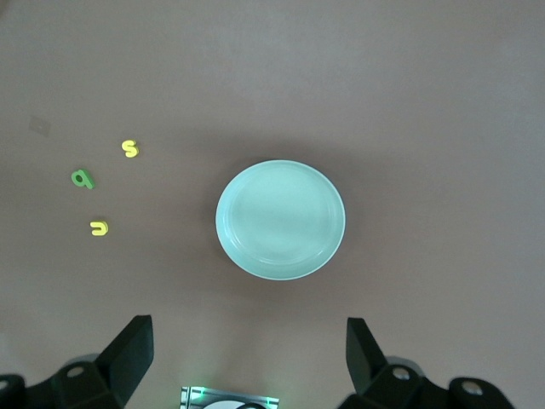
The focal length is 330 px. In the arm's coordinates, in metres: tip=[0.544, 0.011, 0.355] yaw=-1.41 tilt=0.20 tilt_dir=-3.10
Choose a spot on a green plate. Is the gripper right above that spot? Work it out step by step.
Green plate: at (281, 220)
Where the gripper would land: (270, 174)
Offset right in the picture: about 0.016 m
Offset up in the picture: about -0.076 m
Picture right, in the arm's axes = (cos(yaw), sin(yaw)) = (cos(-1.41), sin(-1.41)) = (0.160, -0.987)
Picture up, in the arm's axes = (-sin(yaw), cos(yaw)) = (0.987, 0.160)
Move = offset right * picture right + offset up * picture up = 0.016 * (0.160, -0.987) + (-0.076) * (0.987, 0.160) = (-0.072, -0.028) m
Target = tip + move = (0.544, 0.011) + (-0.072, -0.028) = (0.472, -0.017) m
Distance to move = sqrt((-0.072)^2 + (-0.028)^2) = 0.077 m
Lined up (within 0.02 m)? 0.077 >= 0.02, so no
